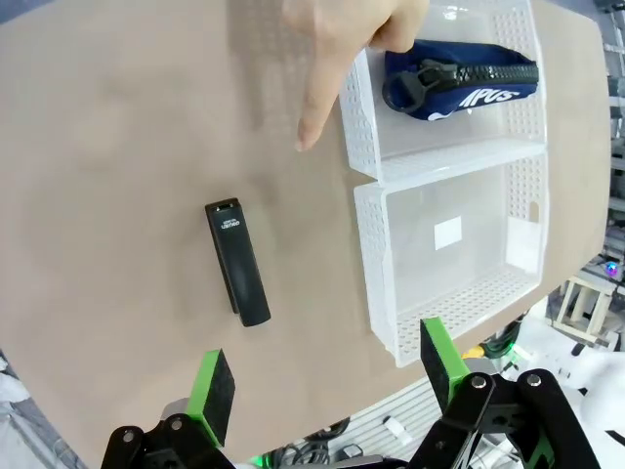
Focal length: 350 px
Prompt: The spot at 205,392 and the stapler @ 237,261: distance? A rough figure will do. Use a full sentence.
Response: The real-world distance between the spot at 205,392 and the stapler @ 237,261 is approximately 21 cm.

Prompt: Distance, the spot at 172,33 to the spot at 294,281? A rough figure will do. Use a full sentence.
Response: The vector from the spot at 172,33 to the spot at 294,281 has a length of 28 cm.

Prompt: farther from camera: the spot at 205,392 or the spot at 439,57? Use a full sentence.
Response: Between the spot at 205,392 and the spot at 439,57, the object deeper in the scene is the spot at 439,57.

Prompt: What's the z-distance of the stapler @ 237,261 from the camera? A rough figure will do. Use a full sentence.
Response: The photo places the stapler @ 237,261 at a depth of 31 cm.

